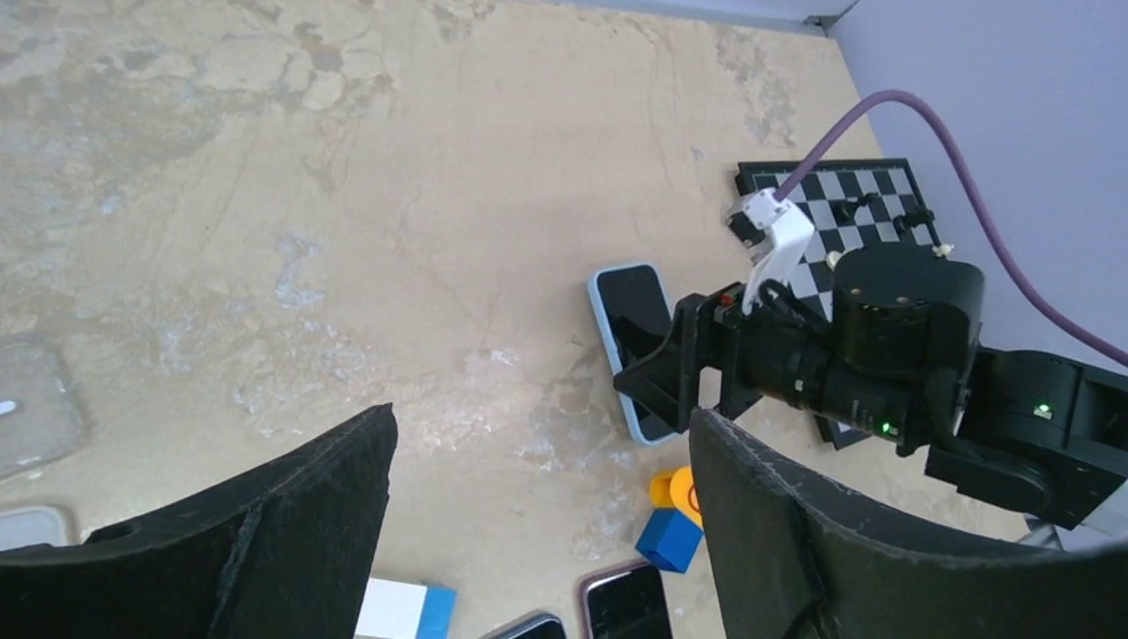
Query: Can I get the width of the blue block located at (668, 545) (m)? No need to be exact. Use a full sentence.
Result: The blue block located at (668, 545) has a width of 0.04 m.
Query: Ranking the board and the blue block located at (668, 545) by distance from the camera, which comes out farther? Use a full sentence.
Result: Between the board and the blue block located at (668, 545), the object deeper in the scene is the board.
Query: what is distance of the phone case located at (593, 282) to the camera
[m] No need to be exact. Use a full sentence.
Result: The distance between the lens and the phone case located at (593, 282) is 0.48 m.
